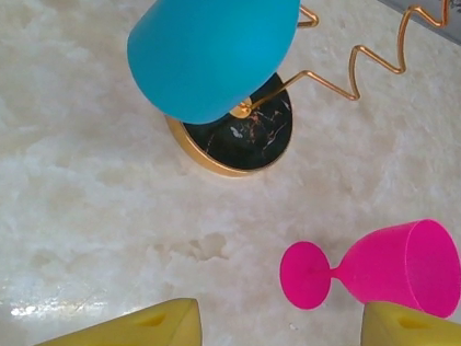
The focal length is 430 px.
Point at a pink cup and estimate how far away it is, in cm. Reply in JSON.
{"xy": [401, 263], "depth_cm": 34.2}
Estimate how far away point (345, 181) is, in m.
0.57
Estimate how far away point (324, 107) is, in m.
0.58
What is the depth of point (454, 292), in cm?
37.8
